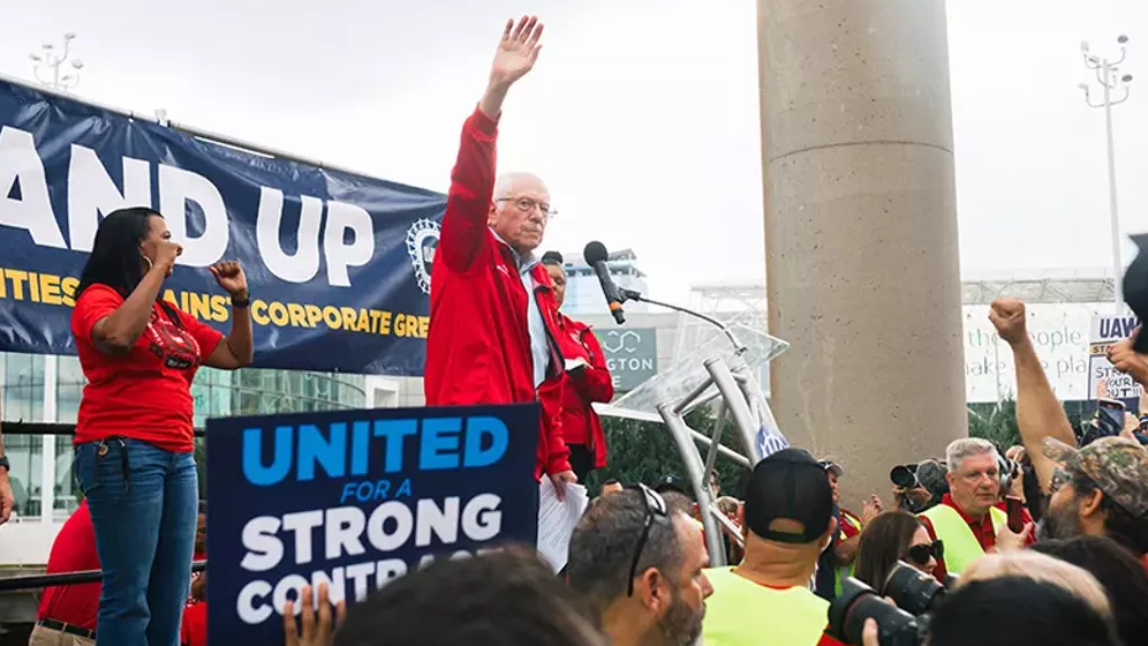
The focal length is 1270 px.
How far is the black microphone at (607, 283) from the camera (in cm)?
535.5
